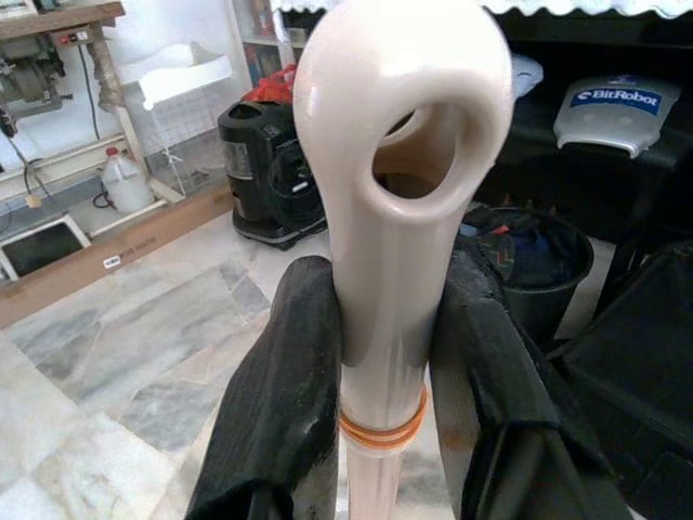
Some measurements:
### Work out how far the point at (473, 160) is from the camera's viewpoint. No need to be exact.
7 cm

### need distance the point at (236, 314) to the brush handle at (391, 282)
No need to be exact.
117 cm

### What's the depth of the point at (97, 477) in this frame? No need to be exact.
88 cm

### what depth is the brush handle at (391, 282) at
No need to be exact.
8 cm

### I'm trying to figure out if the point at (35, 61) or the point at (402, 390) is closer to the camera. Which?
the point at (402, 390)

### Depth estimate for the point at (108, 381), please. No need to be exact.
106 cm

